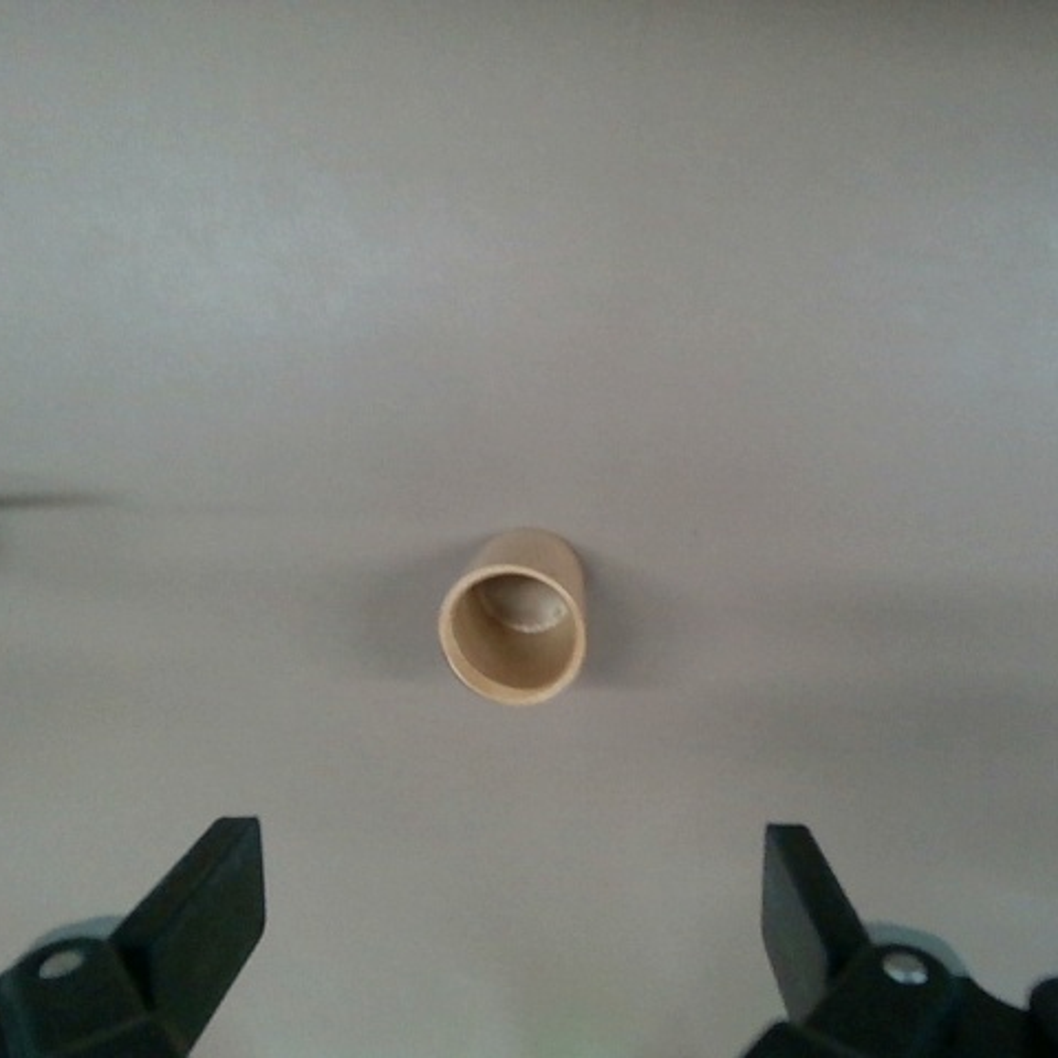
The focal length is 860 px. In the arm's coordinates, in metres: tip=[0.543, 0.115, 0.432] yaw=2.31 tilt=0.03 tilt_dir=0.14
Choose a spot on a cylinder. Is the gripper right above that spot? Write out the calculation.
Cylinder: at (512, 622)
Where the gripper would land: (568, 528)
Error right in the image ≈ -0.040 m
Error up in the image ≈ -0.064 m
Image right, in the arm's axes = (cos(yaw), sin(yaw)) = (cos(2.31), sin(2.31)) = (-0.674, 0.739)
Image up, in the arm's axes = (-sin(yaw), cos(yaw)) = (-0.739, -0.674)
Move = error right × image right + error up × image up = -0.040 × (-0.674, 0.739) + (-0.064) × (-0.739, -0.674) = (0.074, 0.014) m
Target = tip + move = (0.543, 0.115) + (0.074, 0.014) = (0.617, 0.129) m
Distance to move = √(0.074² + 0.014²) = 0.075 m
Lined up (within 0.02 m)? 0.075 ≥ 0.02, so no
